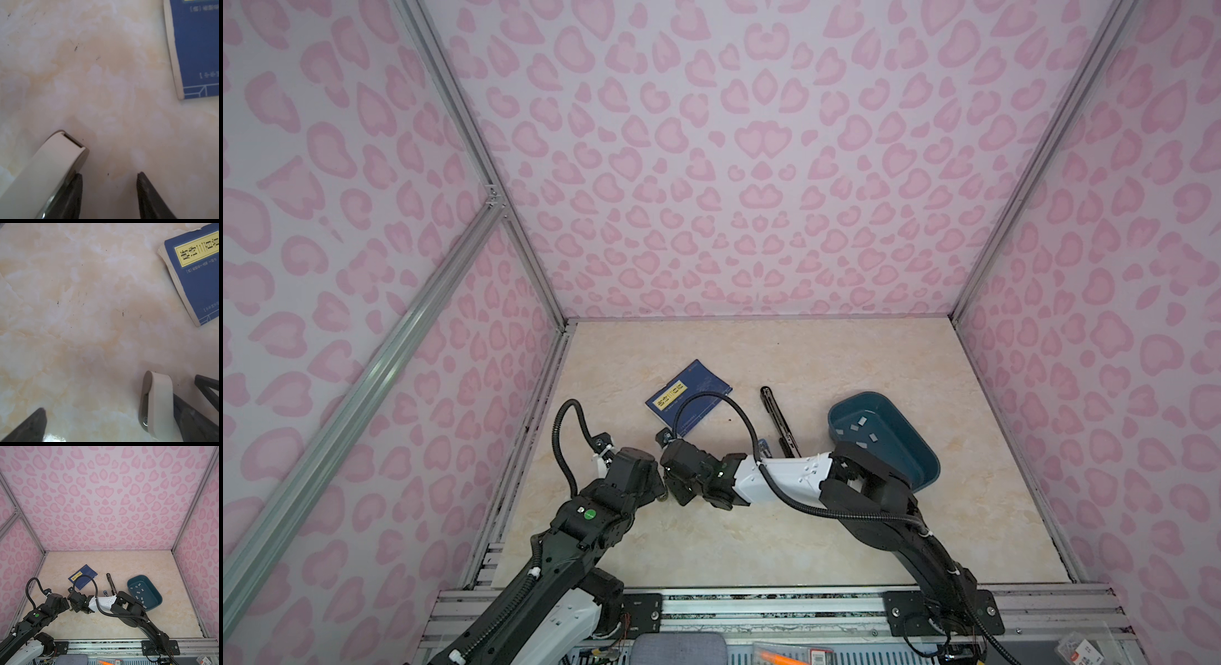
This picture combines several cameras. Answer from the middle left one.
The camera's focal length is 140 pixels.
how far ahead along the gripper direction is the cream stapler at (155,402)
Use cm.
3.7 centimetres.
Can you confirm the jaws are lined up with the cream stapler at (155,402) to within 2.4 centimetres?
No.
